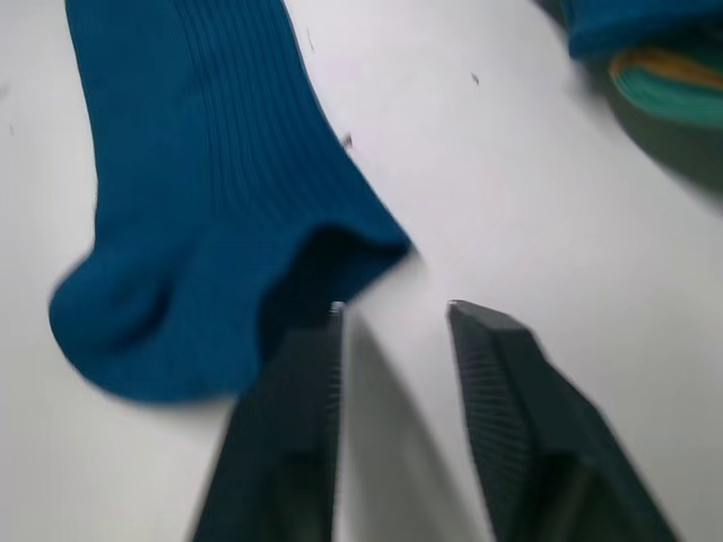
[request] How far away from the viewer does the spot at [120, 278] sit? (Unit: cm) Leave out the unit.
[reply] 12.2
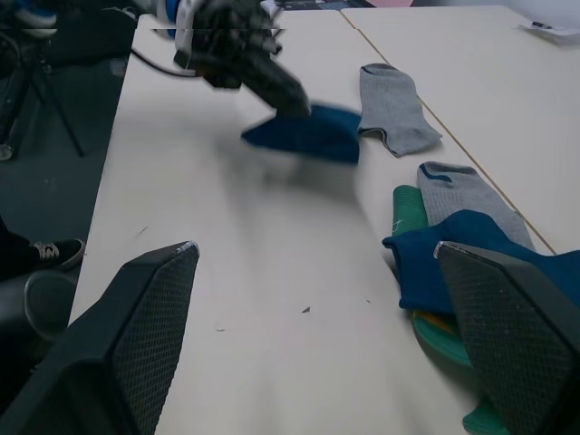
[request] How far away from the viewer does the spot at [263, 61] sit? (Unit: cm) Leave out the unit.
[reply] 27.8
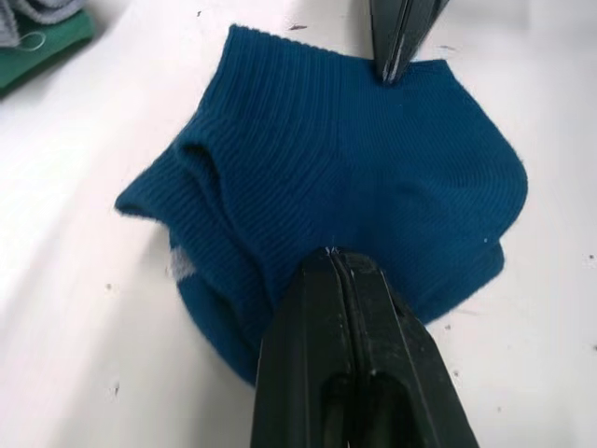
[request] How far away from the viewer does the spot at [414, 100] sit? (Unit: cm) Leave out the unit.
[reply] 11.8
